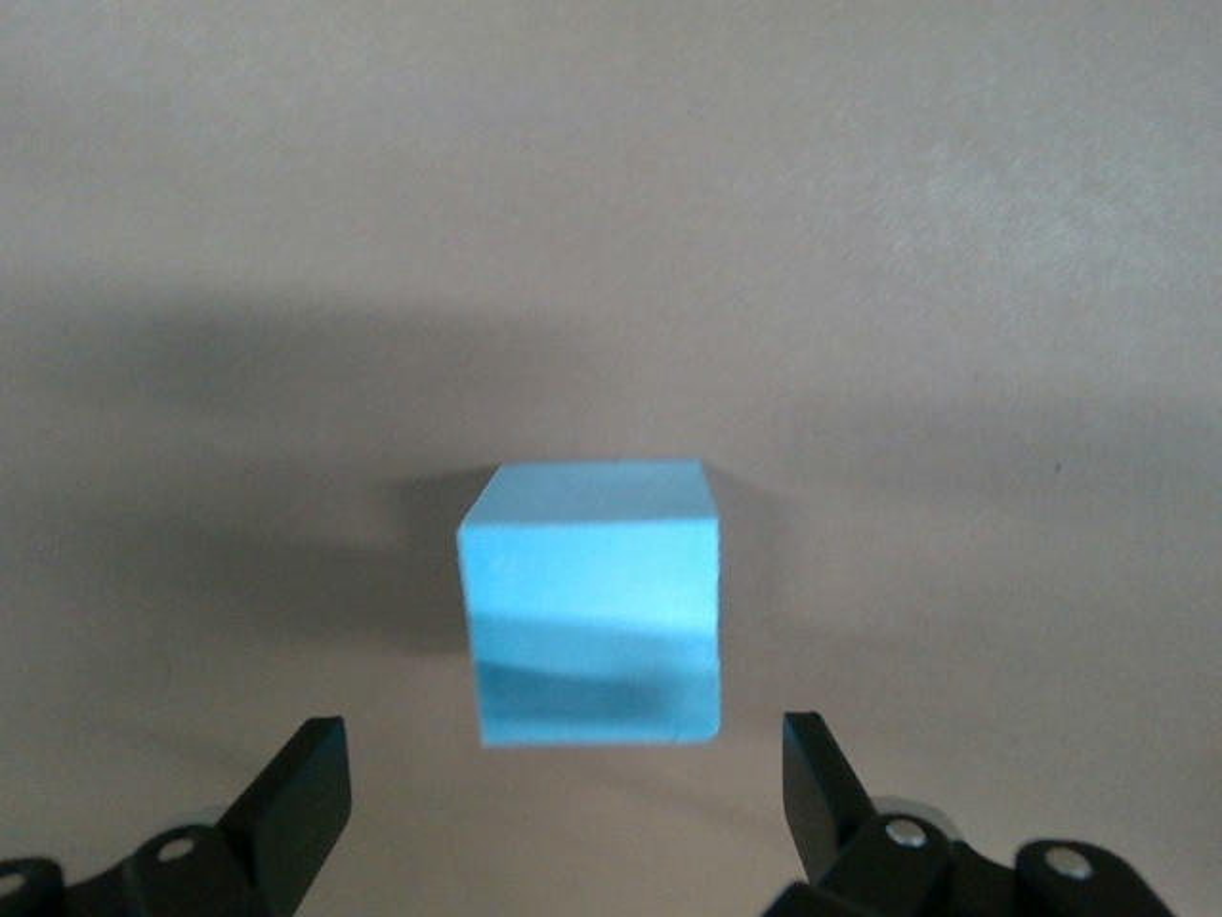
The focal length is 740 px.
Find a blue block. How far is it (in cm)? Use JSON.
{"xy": [594, 602], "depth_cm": 17.3}
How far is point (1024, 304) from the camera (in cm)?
21.3
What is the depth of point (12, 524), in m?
0.238
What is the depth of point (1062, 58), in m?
0.198
